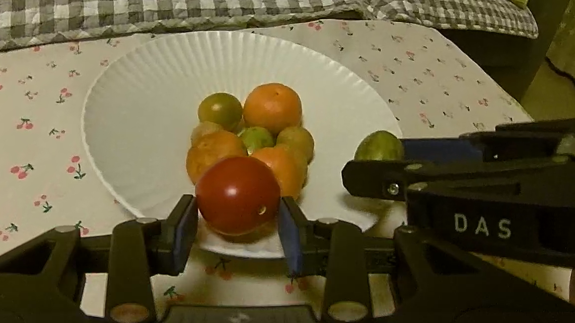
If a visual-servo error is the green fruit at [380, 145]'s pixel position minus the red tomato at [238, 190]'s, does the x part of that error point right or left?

Right

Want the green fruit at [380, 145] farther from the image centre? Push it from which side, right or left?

Left

